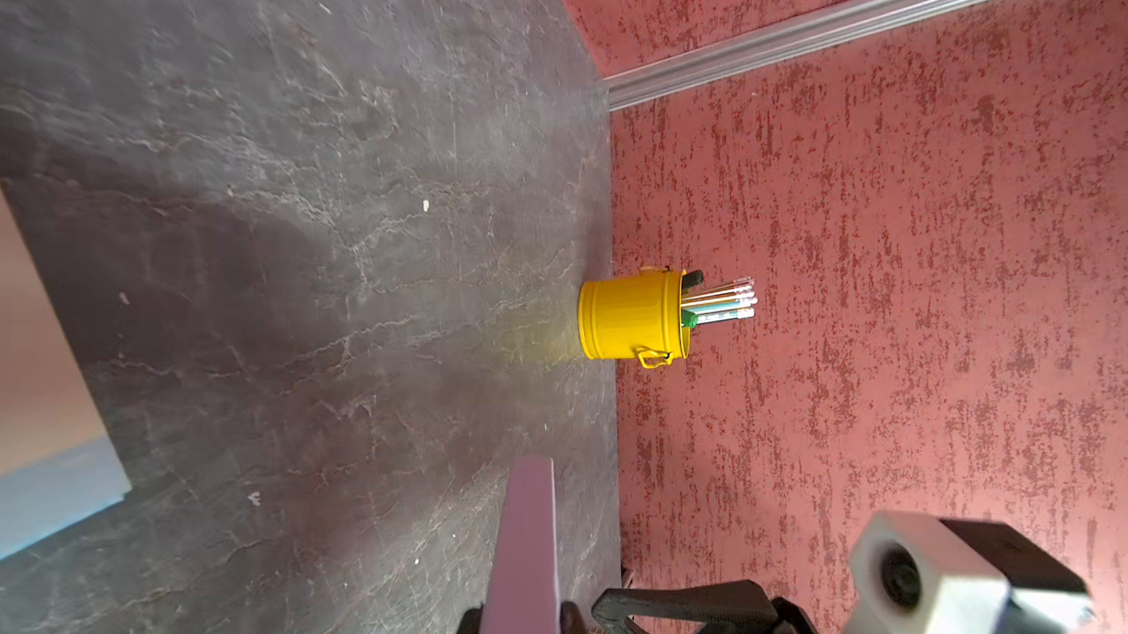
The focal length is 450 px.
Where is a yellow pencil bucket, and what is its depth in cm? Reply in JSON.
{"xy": [630, 309], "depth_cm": 50.4}
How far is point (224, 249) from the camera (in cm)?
16.9
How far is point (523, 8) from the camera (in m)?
0.413
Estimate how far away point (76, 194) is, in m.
0.131
